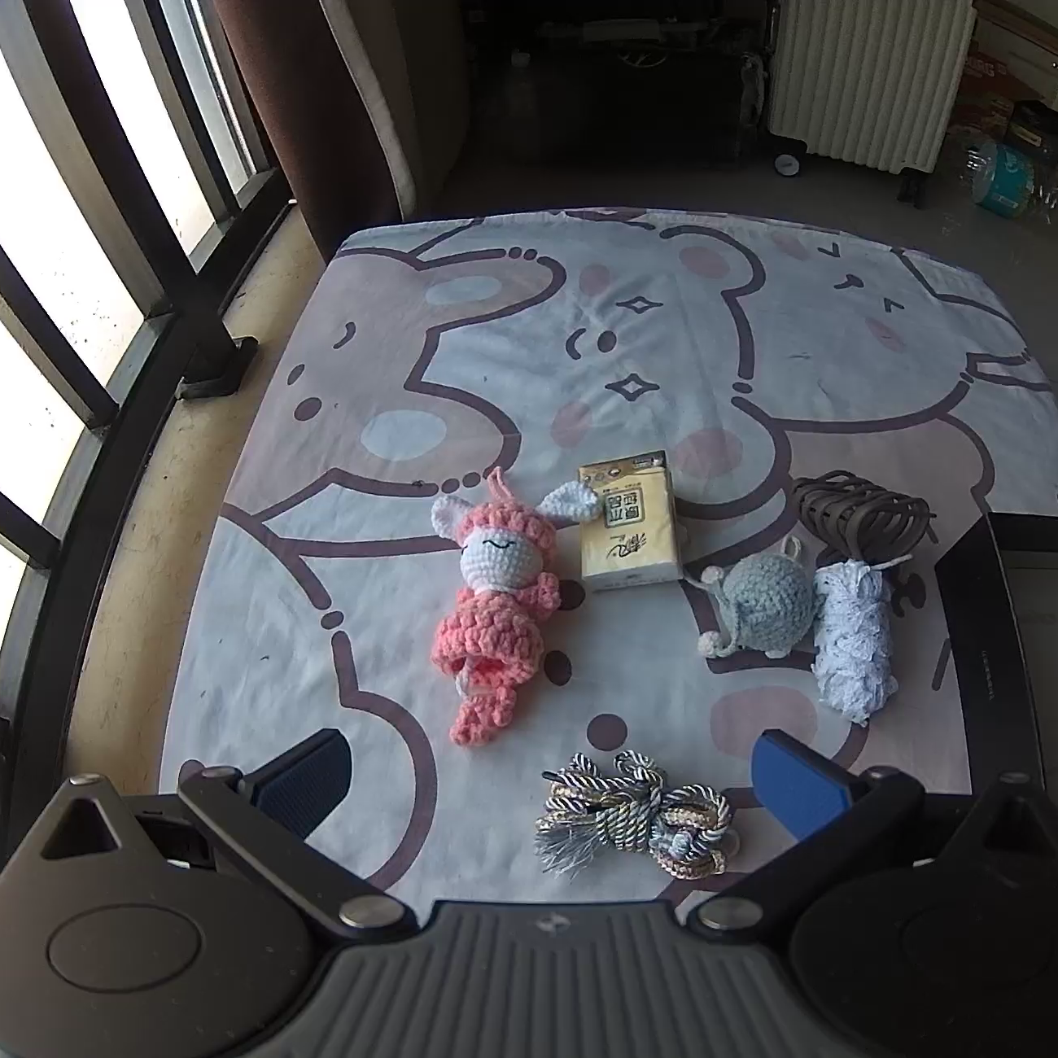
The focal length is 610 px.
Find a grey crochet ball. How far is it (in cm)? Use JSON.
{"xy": [767, 592], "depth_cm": 29.3}
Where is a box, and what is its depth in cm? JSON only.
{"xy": [627, 545], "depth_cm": 33.1}
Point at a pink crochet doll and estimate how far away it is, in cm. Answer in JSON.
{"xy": [487, 644], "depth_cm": 29.1}
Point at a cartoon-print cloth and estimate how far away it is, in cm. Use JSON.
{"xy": [536, 343], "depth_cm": 44.8}
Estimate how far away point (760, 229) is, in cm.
50.0
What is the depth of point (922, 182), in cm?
81.6
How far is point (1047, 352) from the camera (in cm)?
68.3
